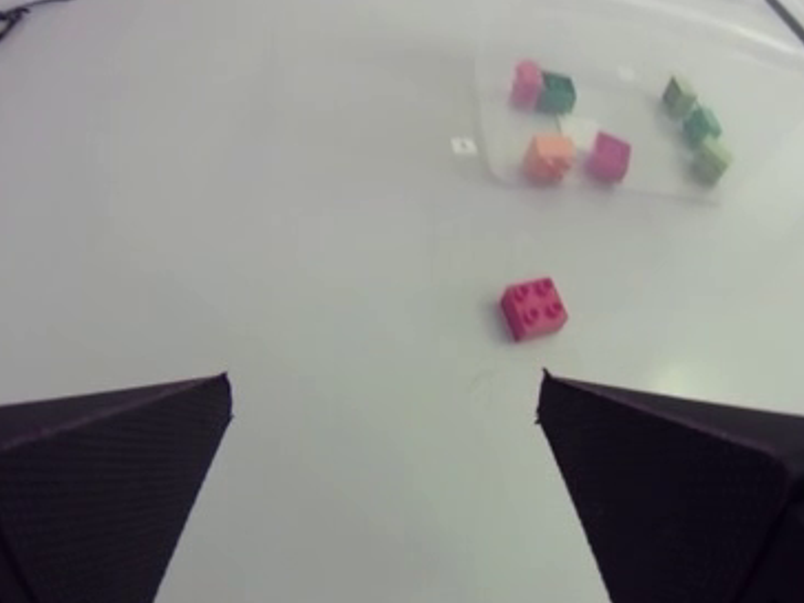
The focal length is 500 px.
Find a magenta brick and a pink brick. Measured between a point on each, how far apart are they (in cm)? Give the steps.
Magenta brick: at (529, 73), depth ~ 27.6 cm
Pink brick: at (533, 310), depth ~ 29.3 cm
Difference across the image ~ 14.2 cm
Depth difference = 29.3 - 27.6 = 1.7 cm
Distance = sqrt(difference across the image**2 + depth difference**2) = sqrt(14.2**2 + 1.7**2) = 14.3 cm
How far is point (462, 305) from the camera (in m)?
0.32
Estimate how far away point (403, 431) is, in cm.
27.1
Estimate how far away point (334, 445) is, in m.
0.27
